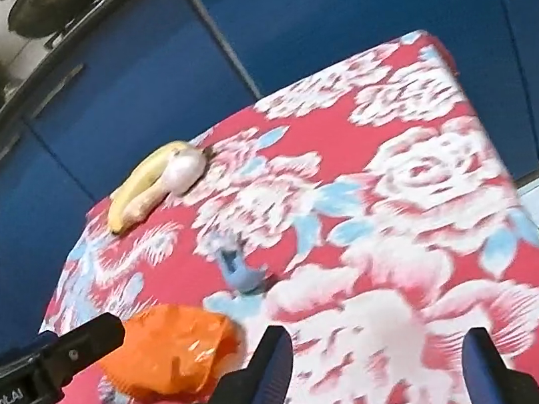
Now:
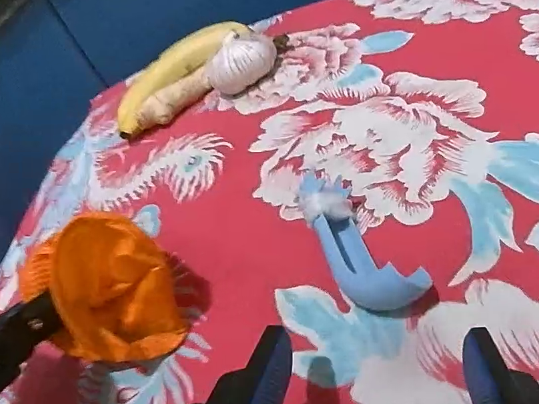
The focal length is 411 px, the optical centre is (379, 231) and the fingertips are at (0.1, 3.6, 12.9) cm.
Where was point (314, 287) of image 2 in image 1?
[221, 291]
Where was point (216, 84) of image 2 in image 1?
[170, 188]
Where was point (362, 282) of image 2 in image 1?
[234, 277]
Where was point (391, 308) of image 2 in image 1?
[252, 288]
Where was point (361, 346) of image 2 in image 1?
[241, 313]
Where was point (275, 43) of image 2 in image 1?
[204, 153]
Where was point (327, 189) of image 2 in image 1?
[225, 237]
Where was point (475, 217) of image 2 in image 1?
[301, 234]
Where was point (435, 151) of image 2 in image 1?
[286, 202]
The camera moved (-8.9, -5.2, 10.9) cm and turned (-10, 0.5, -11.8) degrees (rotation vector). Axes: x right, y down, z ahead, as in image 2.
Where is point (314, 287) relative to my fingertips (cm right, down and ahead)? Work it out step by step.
Match in image 1: (221, 291)
Lens distortion: small
With the camera's turn undone = (221, 291) rotated by (10, -0.5, 11.8) degrees = (216, 186)
Disparity in y = 186 − 287 = -101 px
Pixels from centre = 186 − 231 = -45 px
Depth = (focal length × move down − pixels from centre × move ahead) / disparity = (411 × (-5.2) − (-45) × 10.9) / (-101) = (-2137.2 − (-490.5)) / (-101) = -1646.7 / (-101) = 16.3 cm
Right of the camera = (x − centre x) × depth / focal length = (314 − 379) × 16.3 / 411 = -2.6 cm
Down from the camera = (y − centre y) × depth / focal length = (287 − 231) × 16.3 / 411 = 2.2 cm
From the fingertips = (right, down, depth) − fingertips = (-2.6, 2.2, 16.3) − (0.1, 3.6, 12.9) = (-2.7, -1.4, 3.4) cm
Between the fingers? no
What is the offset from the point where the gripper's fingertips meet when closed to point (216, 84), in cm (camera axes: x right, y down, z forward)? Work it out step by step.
Match in image 1: (170, 188)
Lens distortion: too large to triangulate
Depth by eye ≈ 26.7 cm
Right of the camera ≈ -11.8 cm
Down from the camera ≈ -10.7 cm
From the fingertips = (right, down, depth) − fingertips = (-11.8, -10.7, 26.7) − (0.1, 3.6, 12.9) = (-11.9, -14.3, 13.8) cm
Between the fingers? no
